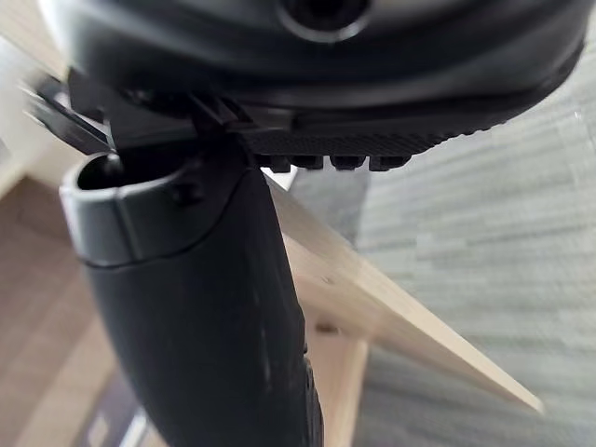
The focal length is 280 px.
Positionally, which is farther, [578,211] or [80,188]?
[578,211]

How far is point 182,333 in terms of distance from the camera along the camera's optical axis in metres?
0.061

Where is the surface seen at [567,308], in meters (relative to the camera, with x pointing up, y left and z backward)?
(-0.171, -0.561, -0.589)

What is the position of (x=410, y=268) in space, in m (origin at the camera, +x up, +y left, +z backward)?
(-0.125, -0.328, -0.864)

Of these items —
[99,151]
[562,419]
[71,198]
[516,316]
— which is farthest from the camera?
[516,316]

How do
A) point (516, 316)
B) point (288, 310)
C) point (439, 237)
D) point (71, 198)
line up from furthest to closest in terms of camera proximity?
point (439, 237) > point (516, 316) > point (288, 310) > point (71, 198)

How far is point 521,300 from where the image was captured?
647 millimetres

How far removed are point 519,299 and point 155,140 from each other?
819mm

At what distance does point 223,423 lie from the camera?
73mm

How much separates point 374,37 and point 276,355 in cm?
7.2

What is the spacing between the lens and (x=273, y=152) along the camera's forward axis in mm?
73

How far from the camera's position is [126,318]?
6.1 cm

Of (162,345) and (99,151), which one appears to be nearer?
(162,345)

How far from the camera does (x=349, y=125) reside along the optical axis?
58mm

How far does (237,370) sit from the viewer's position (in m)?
0.068

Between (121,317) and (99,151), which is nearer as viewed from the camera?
(121,317)

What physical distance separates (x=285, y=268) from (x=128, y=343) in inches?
1.59

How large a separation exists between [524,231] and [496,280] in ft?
0.484

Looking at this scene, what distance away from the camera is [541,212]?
0.708 meters

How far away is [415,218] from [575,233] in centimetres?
39.2

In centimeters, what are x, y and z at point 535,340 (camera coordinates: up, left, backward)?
(-24.2, -49.8, -60.0)

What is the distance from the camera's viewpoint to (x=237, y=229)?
0.208ft

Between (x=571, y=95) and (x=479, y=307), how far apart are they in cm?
68.1
